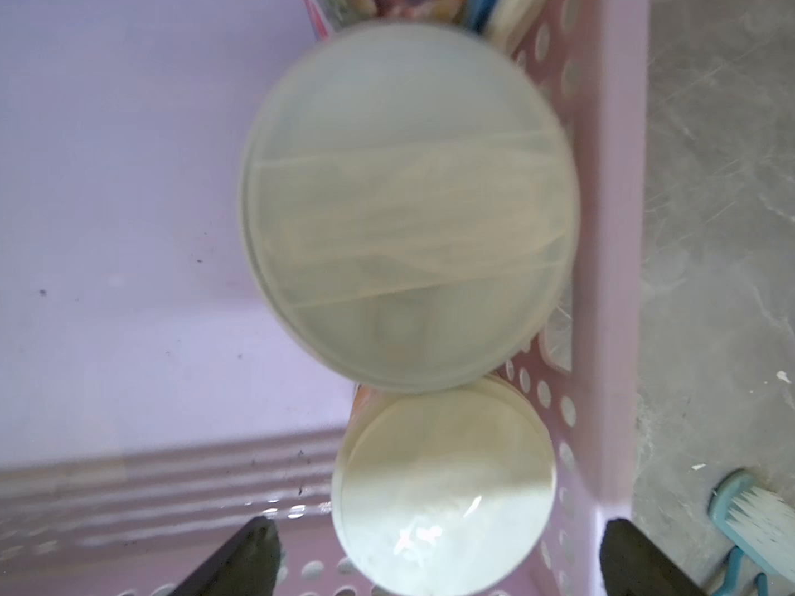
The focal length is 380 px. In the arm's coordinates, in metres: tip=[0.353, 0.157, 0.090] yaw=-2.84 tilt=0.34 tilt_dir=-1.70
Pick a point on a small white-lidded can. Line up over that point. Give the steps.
Small white-lidded can: at (443, 497)
Going straight down, the gripper lands at: (430, 507)
Offset right in the image ≈ 0.004 m
Offset up in the image ≈ 0.003 m
Image right, in the arm's axes = (cos(yaw), sin(yaw)) = (cos(-2.84), sin(-2.84)) = (-0.955, -0.297)
Image up, in the arm's axes = (-sin(yaw), cos(yaw)) = (0.297, -0.955)
Move = offset right × image right + offset up × image up = 0.004 × (-0.955, -0.297) + 0.003 × (0.297, -0.955) = (-0.003, -0.004) m
Goal = tip + move = (0.353, 0.157) + (-0.003, -0.004) = (0.350, 0.153) m
Length of the move = √((-0.003)² + (-0.004)²) = 0.005 m
Already lined up (within 0.02 m)? 0.005 < 0.02, so yes
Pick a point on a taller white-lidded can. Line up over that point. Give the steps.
Taller white-lidded can: at (408, 219)
Going straight down, the gripper lands at: (430, 507)
Offset right in the image ≈ -0.007 m
Offset up in the image ≈ 0.072 m
Image right, in the arm's axes = (cos(yaw), sin(yaw)) = (cos(-2.84), sin(-2.84)) = (-0.955, -0.297)
Image up, in the arm's axes = (-sin(yaw), cos(yaw)) = (0.297, -0.955)
Move = offset right × image right + offset up × image up = -0.007 × (-0.955, -0.297) + 0.072 × (0.297, -0.955) = (0.028, -0.067) m
Goal = tip + move = (0.353, 0.157) + (0.028, -0.067) = (0.381, 0.090) m
Length of the move = √(0.028² + (-0.067)²) = 0.073 m
Already lined up (within 0.02 m)? 0.073 ≥ 0.02, so no
